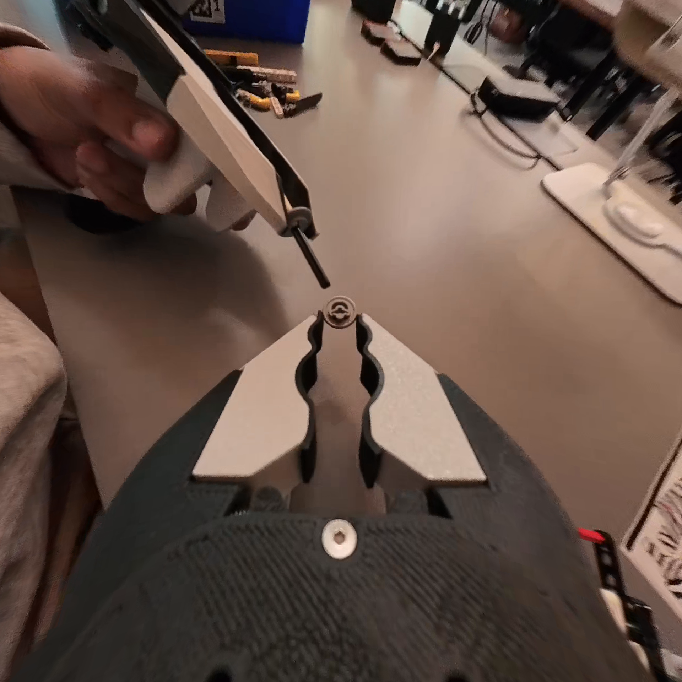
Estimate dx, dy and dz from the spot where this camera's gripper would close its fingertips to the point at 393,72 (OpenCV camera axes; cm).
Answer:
(8.0, -39.6, 28.5)

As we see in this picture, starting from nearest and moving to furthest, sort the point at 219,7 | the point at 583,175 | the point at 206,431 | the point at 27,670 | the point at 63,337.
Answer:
the point at 27,670 → the point at 206,431 → the point at 63,337 → the point at 219,7 → the point at 583,175

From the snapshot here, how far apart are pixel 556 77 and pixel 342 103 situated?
2347 millimetres

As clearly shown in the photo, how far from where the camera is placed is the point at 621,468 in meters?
0.206

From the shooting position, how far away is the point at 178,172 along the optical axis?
0.428 feet

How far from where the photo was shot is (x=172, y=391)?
16.3cm

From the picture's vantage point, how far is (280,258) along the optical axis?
0.225 metres

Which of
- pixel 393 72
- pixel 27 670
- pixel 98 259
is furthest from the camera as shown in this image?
pixel 393 72

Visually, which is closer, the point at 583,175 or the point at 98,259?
the point at 98,259

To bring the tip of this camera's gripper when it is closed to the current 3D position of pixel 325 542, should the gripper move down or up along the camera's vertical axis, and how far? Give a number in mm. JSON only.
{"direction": "down", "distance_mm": 50}

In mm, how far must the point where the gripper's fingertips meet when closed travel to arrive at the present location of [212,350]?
87

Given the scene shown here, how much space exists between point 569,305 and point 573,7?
1.735 metres

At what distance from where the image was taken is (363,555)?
0.157ft

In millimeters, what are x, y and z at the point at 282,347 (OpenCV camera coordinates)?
(-22, 2, 106)

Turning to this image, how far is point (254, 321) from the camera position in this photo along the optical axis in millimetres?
194

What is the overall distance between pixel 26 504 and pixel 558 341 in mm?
353

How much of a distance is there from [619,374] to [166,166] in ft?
1.187

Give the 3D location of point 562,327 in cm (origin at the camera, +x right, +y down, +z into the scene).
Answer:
(20.3, -1.3, 26.2)

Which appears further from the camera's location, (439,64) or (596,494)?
(439,64)

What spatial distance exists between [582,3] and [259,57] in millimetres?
1597

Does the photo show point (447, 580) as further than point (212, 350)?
No

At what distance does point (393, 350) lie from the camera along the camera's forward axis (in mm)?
105

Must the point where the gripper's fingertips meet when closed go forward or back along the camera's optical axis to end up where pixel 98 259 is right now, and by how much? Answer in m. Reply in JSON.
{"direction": "forward", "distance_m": 0.037}

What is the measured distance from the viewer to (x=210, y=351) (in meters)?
0.178

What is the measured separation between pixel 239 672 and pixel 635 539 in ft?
0.865

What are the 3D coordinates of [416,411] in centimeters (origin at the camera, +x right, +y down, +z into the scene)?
(2.1, 2.0, 8.0)

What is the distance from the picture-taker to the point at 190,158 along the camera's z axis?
0.127 m
